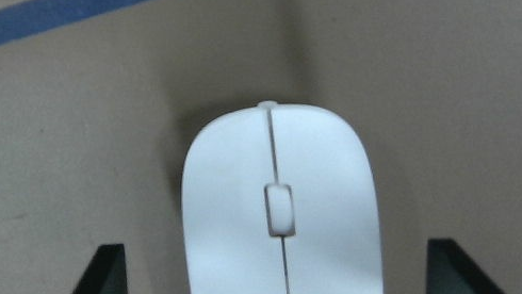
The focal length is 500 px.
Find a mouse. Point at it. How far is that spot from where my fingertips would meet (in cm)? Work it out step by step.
Where the fingertips would meet: at (272, 251), depth ~ 16.0 cm
Mouse: at (280, 212), depth ~ 14.1 cm
Forward = object depth - fingertip depth = 14.1 - 16.0 = -1.9 cm
Right of the fingertips ~ 0.1 cm
Down from the fingertips ~ -1.8 cm
Total distance = sqrt(forward**2 + right**2 + down**2) = sqrt((-1.9)**2 + 0.1**2 + (-1.8)**2) = 2.6 cm
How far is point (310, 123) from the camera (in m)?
0.141
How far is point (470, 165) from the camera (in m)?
0.161
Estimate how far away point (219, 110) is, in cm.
15.5
